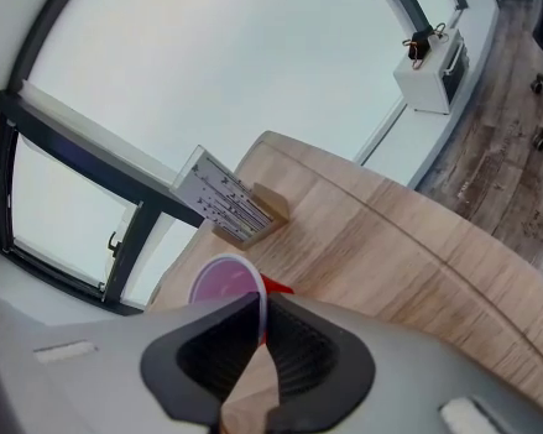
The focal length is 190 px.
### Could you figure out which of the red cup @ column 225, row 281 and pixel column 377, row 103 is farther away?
pixel column 377, row 103

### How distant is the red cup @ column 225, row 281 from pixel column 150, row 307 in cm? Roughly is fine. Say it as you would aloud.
seventy-one centimetres

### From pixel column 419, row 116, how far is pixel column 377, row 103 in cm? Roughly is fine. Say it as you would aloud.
twenty-four centimetres

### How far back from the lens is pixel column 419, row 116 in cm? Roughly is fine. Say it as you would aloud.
seventy-six centimetres

